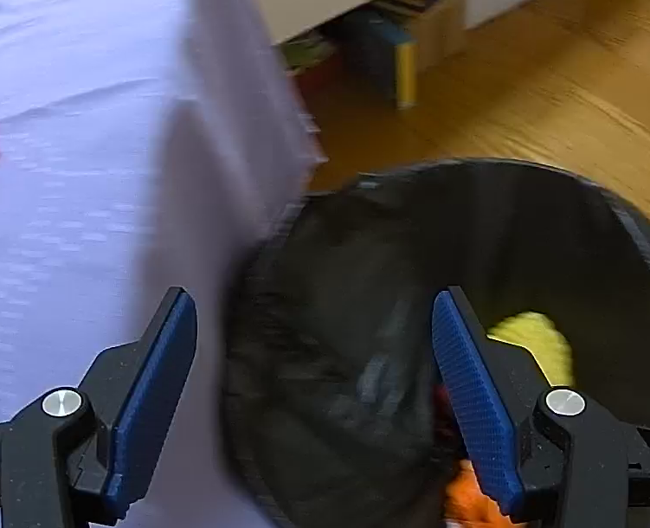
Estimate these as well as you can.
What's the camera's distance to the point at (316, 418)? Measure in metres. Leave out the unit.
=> 0.288
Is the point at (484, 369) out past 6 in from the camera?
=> no
